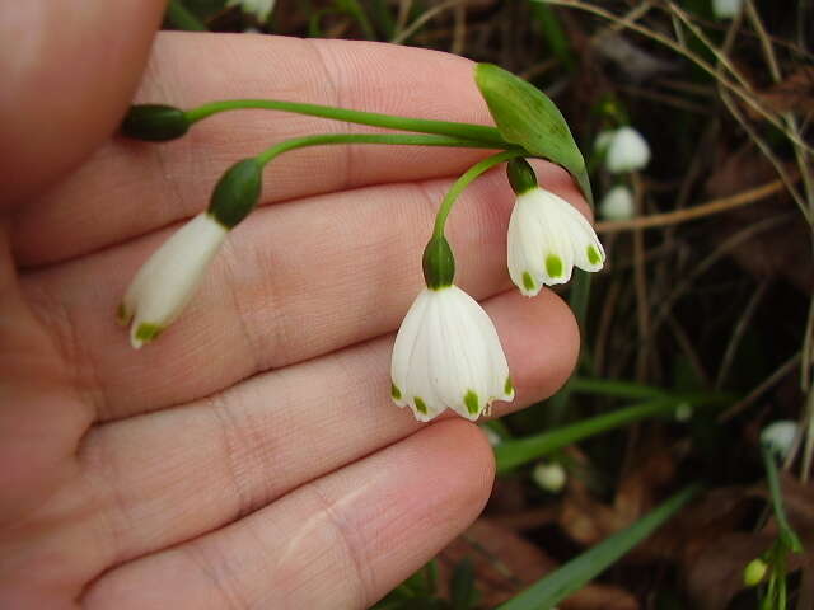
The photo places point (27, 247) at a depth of 21.1 centimetres.
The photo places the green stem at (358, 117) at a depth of 20.7 centimetres.
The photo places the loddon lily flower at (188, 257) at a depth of 20.2 centimetres.
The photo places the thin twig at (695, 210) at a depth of 27.9 centimetres.
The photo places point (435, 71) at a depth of 23.6 centimetres.
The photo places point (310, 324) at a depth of 23.2 centimetres.
